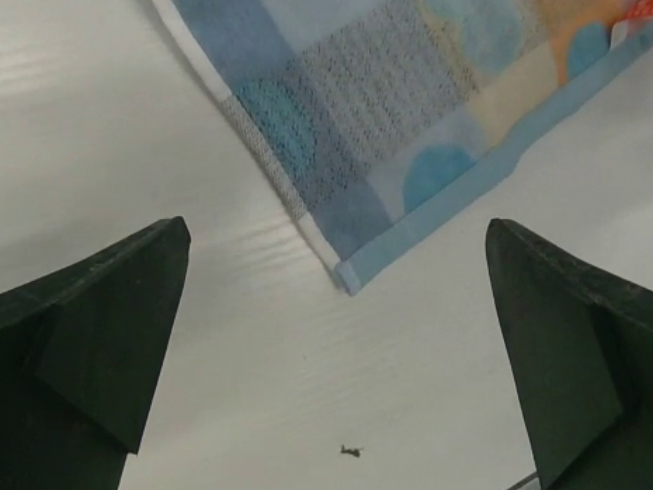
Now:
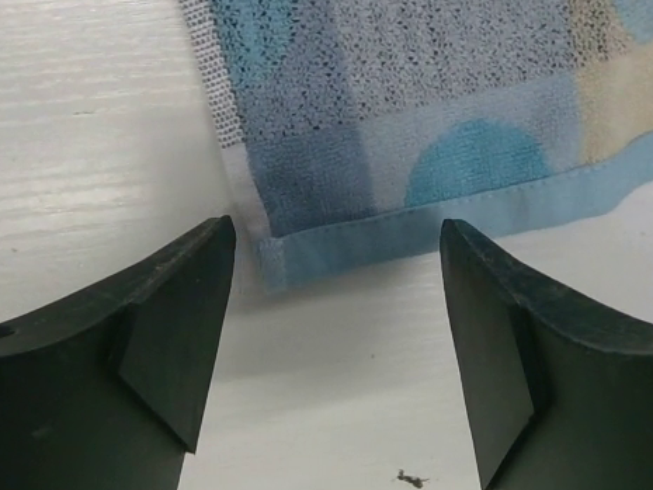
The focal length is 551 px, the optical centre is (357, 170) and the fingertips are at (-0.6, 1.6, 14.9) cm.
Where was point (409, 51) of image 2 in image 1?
[378, 125]
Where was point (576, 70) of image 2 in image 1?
[466, 103]
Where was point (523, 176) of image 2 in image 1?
[461, 169]
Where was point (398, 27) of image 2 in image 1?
[368, 114]
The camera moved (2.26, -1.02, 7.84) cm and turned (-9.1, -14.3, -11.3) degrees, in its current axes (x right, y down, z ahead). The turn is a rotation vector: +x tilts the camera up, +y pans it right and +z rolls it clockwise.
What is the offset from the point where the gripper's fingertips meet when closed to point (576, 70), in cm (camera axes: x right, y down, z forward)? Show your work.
Match in image 1: (466, 103)
Lens distortion: too large to triangulate
Depth ≈ 15.4 cm
Right of the camera = (x - centre x) × depth / focal length = (576 - 357) × 15.4 / 551 = 6.1 cm
Down from the camera = (y - centre y) × depth / focal length = (70 - 170) × 15.4 / 551 = -2.8 cm
From the fingertips = (right, down, depth) - fingertips = (6.1, -2.8, 15.4) - (-0.6, 1.6, 14.9) = (6.7, -4.4, 0.5) cm
Between the fingers? no
